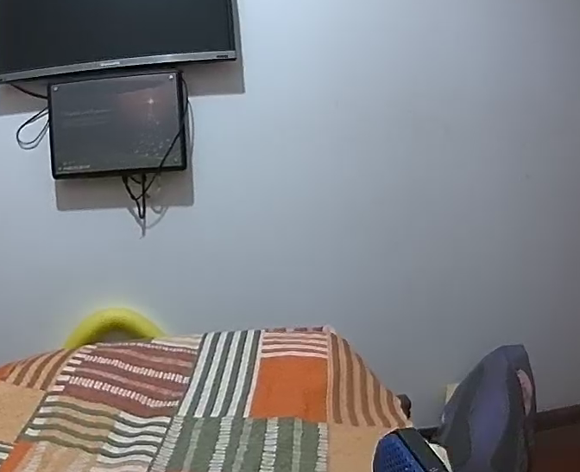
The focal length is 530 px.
> Distance of pixel 406,184 from the lens? Round it.
The depth is 1.7 metres.
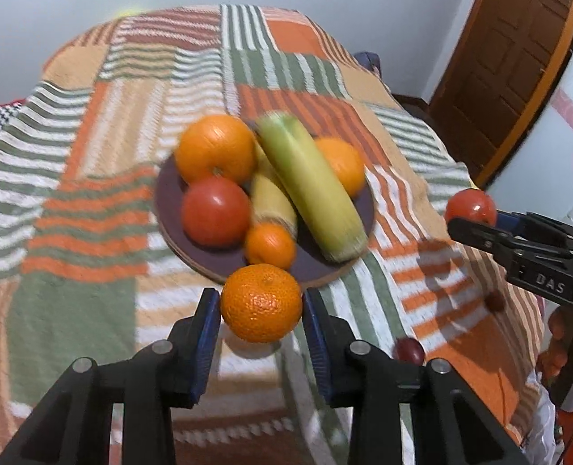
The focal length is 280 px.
> Distance of pixel 276,309 from the lens? Round it.
The depth is 0.1 metres.
